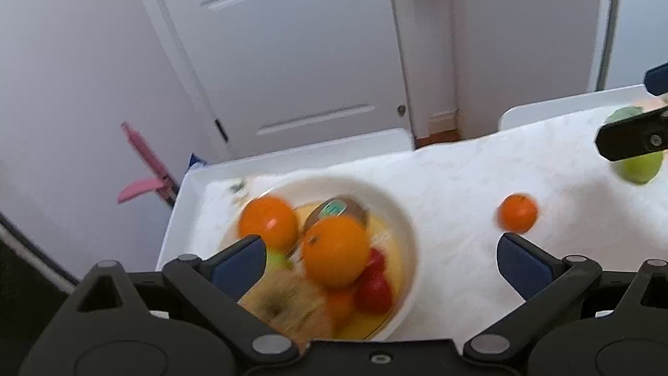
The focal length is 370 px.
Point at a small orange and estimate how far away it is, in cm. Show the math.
Location: (334, 248)
Opposite edges: (329, 216), (341, 287)
Apparent size = sqrt((341 - 329)^2 + (287 - 216)^2) = 72 px
True size ≈ 5.6 cm
Distance from the camera = focal length * true size / apparent size = 370 * 5.6 / 72 = 28.8 cm
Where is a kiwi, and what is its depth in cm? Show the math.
Location: (348, 203)
Opposite edges: (309, 215), (367, 211)
Apparent size = sqrt((367 - 309)^2 + (215 - 211)^2) = 58 px
True size ≈ 5.4 cm
Distance from the camera = focal length * true size / apparent size = 370 * 5.4 / 58 = 34.4 cm
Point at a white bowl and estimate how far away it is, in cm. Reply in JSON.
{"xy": [320, 188], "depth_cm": 37.5}
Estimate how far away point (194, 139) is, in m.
1.284
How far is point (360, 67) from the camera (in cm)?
130.7
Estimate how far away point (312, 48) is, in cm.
123.0
